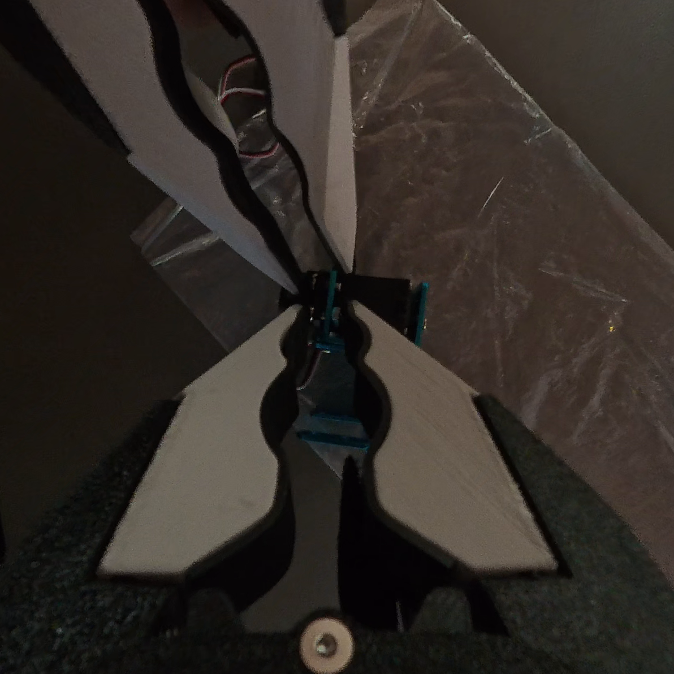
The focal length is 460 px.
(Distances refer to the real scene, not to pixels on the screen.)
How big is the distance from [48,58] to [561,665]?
0.162 m

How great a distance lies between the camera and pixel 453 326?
0.205 meters

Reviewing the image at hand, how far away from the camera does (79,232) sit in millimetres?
215

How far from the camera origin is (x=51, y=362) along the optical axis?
211 millimetres

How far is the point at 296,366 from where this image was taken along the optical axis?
0.121 metres

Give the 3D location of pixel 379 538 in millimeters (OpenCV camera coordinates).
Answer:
(7, 32, 70)

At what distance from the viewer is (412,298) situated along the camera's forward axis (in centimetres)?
16.5

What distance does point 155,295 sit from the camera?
0.211 meters

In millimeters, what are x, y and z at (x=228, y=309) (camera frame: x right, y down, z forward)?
(-50, -12, 209)

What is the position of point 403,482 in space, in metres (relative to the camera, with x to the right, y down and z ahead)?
(0.011, 0.025, 0.075)

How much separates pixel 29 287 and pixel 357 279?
0.534 feet

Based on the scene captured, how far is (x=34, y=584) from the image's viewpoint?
0.195ft

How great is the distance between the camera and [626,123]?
208 mm

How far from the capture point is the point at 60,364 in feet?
0.692
